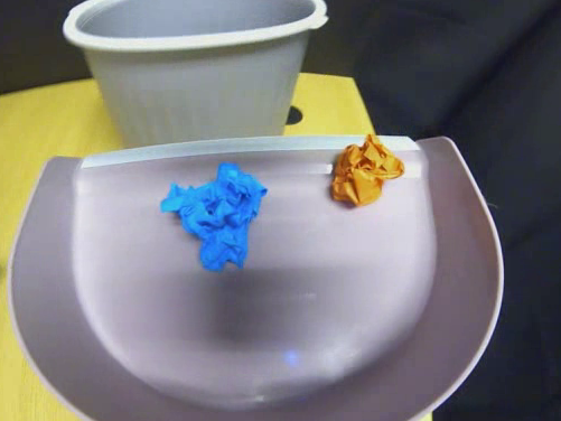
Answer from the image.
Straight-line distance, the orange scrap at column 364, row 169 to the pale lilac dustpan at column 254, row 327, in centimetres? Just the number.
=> 10
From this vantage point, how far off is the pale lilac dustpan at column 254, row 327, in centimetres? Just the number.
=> 15
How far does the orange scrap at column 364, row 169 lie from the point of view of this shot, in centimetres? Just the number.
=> 16
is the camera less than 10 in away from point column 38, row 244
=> yes
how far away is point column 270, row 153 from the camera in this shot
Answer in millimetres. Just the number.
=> 165
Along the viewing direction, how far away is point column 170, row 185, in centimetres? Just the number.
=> 17
